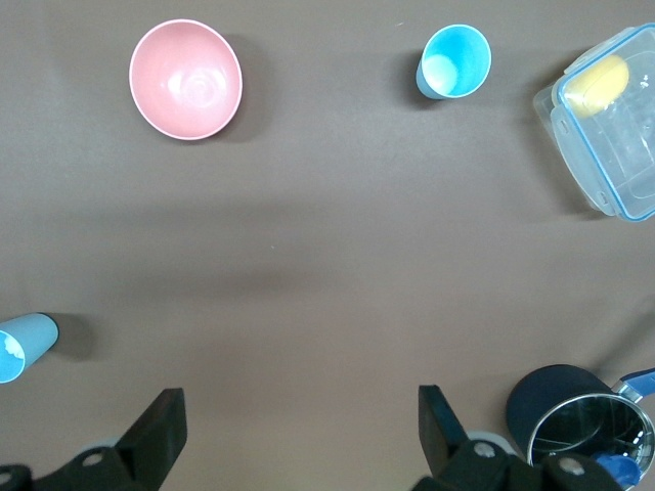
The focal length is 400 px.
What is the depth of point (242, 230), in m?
0.557
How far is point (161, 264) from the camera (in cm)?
56.8
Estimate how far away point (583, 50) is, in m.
0.502
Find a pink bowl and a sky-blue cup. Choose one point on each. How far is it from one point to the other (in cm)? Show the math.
Pink bowl: pixel (185, 71), depth ≈ 49.6 cm
Sky-blue cup: pixel (455, 60), depth ≈ 49.5 cm
Gap in the image plane ≈ 34.0 cm
Depth gap = 49.6 - 49.5 = 0.1 cm
Distance = √(gap in the image plane² + depth gap²) = √(34.0² + 0.1²) = 34.0 cm
